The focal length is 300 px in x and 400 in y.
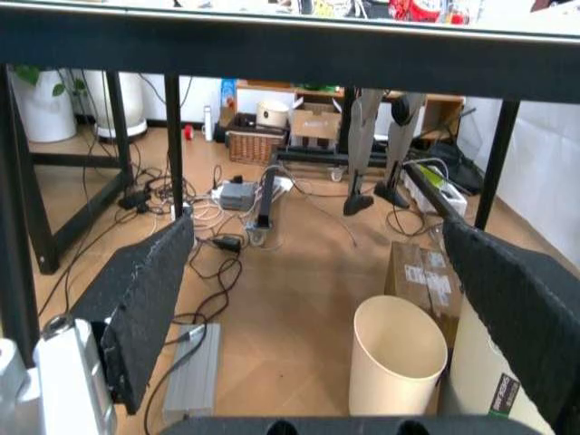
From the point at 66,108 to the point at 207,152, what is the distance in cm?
117.3

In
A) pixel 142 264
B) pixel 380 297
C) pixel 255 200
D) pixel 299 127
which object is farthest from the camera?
pixel 299 127

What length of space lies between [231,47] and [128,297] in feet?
0.809

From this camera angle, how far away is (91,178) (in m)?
1.901

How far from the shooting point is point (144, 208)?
162.6cm

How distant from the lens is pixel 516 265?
0.284 ft

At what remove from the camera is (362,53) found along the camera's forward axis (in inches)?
10.75

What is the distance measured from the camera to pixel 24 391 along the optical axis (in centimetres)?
6.4

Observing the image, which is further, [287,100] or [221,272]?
[287,100]

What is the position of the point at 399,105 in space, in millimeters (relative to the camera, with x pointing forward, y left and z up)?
(1267, -482, 367)

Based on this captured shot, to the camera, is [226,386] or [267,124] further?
[267,124]

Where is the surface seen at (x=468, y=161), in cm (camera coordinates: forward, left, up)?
(221.5, -136.8, 32.5)

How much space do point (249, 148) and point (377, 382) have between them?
1.743m

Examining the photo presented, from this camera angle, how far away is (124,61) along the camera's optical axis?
297 millimetres

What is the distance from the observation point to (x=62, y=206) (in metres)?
1.631

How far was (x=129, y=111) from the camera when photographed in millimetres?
2366

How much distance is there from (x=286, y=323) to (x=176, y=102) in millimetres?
713

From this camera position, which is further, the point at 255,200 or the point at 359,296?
the point at 255,200

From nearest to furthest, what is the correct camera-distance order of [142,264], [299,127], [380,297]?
[142,264], [380,297], [299,127]

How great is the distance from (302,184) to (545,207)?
1.361 m

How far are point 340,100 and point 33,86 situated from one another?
230.3 centimetres

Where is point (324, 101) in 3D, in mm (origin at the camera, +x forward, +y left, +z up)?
(2333, -294, 696)

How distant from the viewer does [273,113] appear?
2.130 metres
